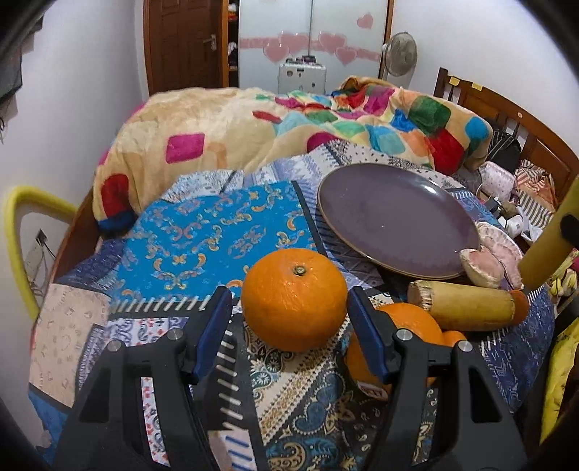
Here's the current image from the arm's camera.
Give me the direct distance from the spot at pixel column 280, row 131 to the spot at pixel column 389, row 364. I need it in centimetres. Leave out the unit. 50
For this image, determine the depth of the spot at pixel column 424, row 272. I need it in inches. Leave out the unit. 6
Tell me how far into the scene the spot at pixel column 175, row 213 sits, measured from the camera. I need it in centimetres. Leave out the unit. 23
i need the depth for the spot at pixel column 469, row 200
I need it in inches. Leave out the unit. 11
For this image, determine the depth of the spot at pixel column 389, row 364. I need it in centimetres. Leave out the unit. 6
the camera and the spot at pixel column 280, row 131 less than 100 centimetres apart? Yes
